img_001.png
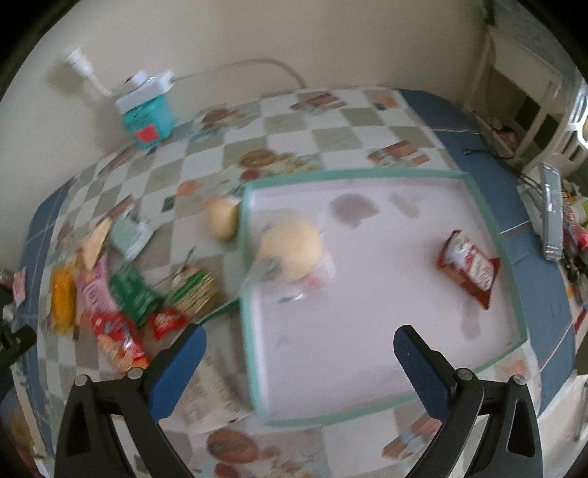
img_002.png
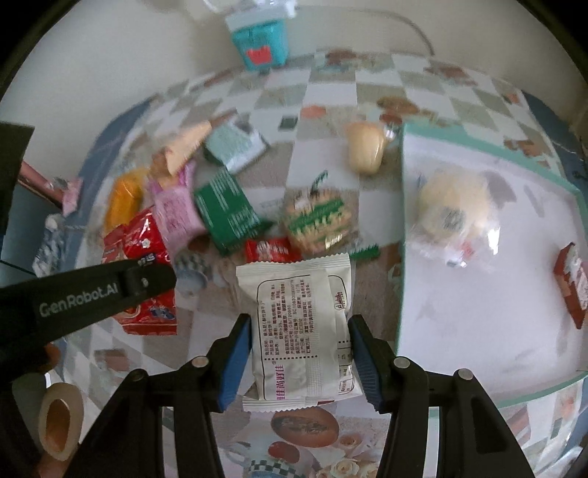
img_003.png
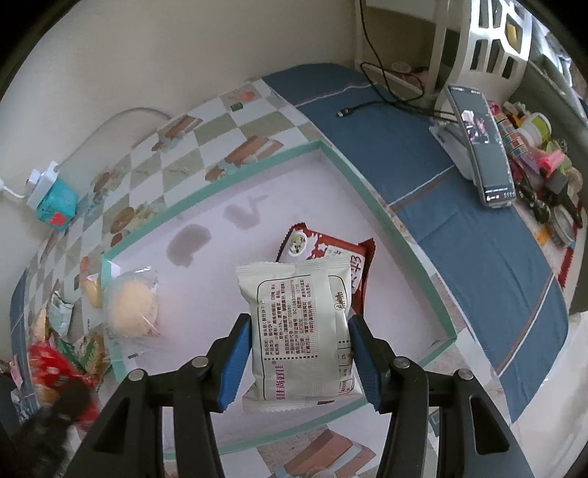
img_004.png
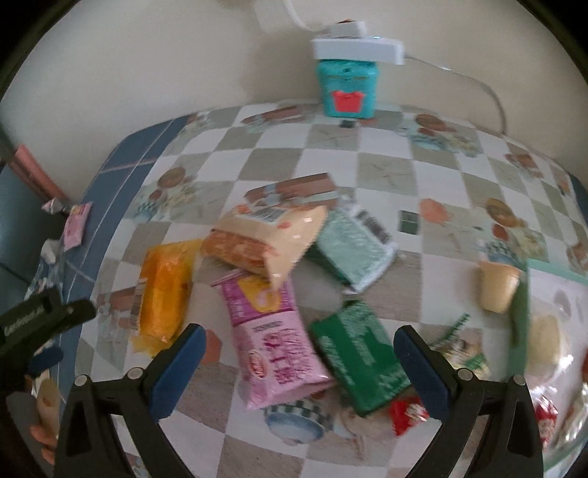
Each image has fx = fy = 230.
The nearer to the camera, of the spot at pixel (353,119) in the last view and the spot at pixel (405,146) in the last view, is the spot at pixel (405,146) in the last view.
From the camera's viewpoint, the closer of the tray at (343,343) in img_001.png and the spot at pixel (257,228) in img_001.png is the tray at (343,343) in img_001.png.
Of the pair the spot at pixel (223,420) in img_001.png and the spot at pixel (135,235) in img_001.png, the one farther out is the spot at pixel (135,235) in img_001.png.
